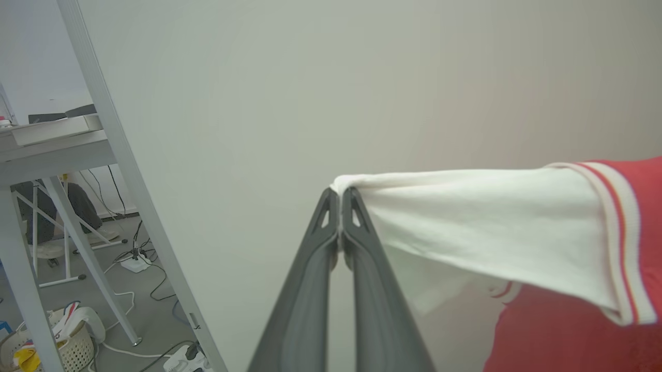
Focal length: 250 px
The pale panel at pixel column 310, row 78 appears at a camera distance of 24.9 centimeters.
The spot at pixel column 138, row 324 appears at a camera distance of 88.3 centimeters.
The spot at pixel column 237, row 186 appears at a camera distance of 28.9 centimeters.
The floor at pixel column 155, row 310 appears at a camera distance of 93.6 centimeters.
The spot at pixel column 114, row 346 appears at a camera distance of 79.1 centimeters.
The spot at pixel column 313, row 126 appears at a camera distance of 26.4 centimeters.
